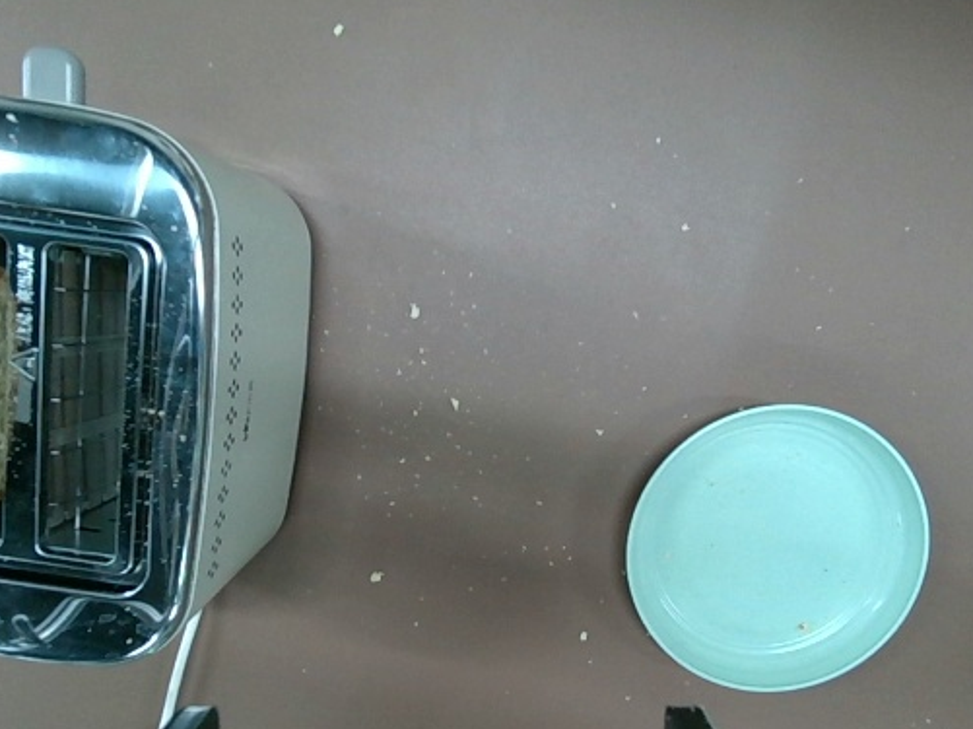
Query: Given that the crumb-dotted blue plate at (781, 531) won't move, must the toaster at (156, 259) go left or right to reach it?
Result: right
Query: In the image, is the toaster at (156, 259) down or up with respect to the crumb-dotted blue plate at (781, 531)?
Result: up
Query: quick depth q: does the toaster at (156, 259) need to go farther from the cam or closer to the cam to get to the crumb-dotted blue plate at (781, 531)?
Result: farther
Query: Would the gripper, opening to 10 cm, be too small for the crumb-dotted blue plate at (781, 531)?
Result: yes
